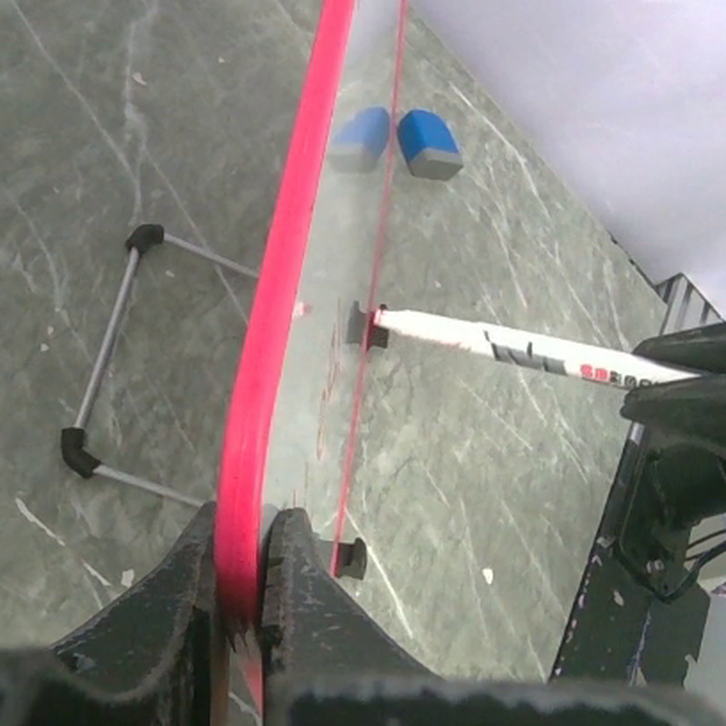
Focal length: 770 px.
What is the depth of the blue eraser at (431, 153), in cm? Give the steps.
Actual size ≈ 5.6 cm
Endpoints: (413, 111), (442, 178)
Size in pixels = √((442 − 413)² + (178 − 111)²) = 73 px
Distance from the camera = focal length × actual size ÷ size in pixels = 770 × 5.6 ÷ 73 = 59.1 cm
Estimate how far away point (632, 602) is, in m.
0.561
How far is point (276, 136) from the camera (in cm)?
52.7
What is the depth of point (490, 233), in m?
0.634
